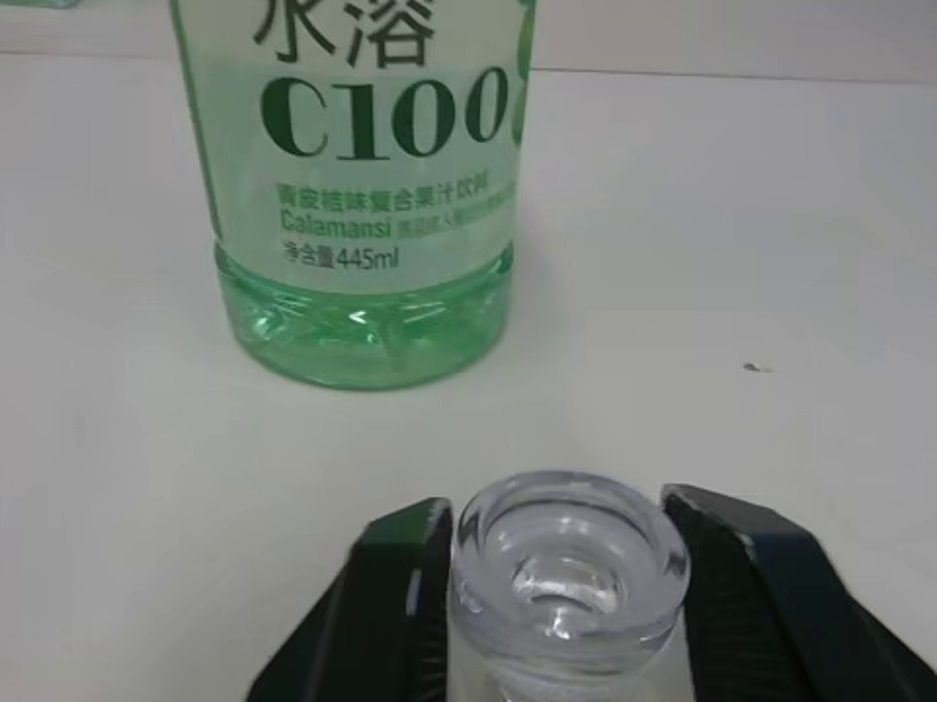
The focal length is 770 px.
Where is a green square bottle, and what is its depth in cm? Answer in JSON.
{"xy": [360, 119], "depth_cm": 11.9}
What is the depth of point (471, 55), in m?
0.119
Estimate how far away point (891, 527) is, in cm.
13.7
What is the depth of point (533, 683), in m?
0.088
